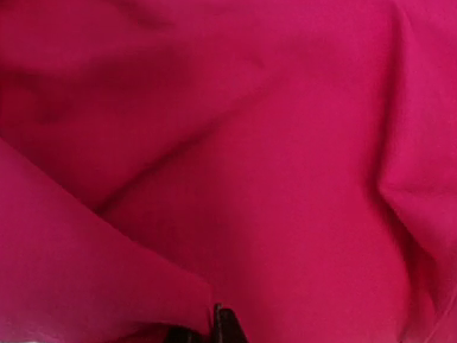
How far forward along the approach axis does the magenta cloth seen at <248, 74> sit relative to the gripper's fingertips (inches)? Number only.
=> 5.7
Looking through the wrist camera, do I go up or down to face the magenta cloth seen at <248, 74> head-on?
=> up
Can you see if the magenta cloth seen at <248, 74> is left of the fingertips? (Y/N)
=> N
